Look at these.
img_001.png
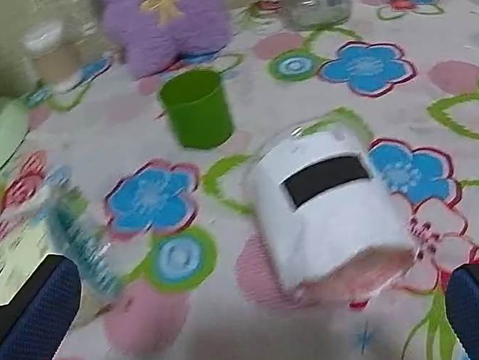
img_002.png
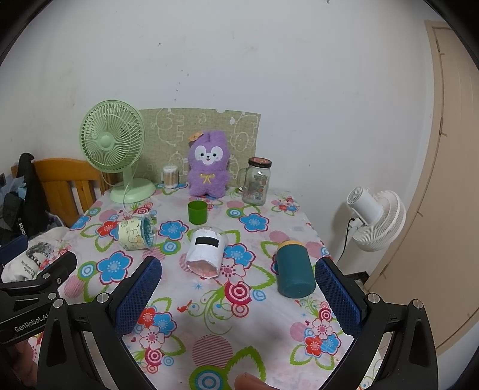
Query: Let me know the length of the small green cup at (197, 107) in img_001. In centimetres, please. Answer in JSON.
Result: {"estimate_cm": 6.7}
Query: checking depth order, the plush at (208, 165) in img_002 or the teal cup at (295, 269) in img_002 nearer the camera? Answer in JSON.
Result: {"estimate": "teal cup"}
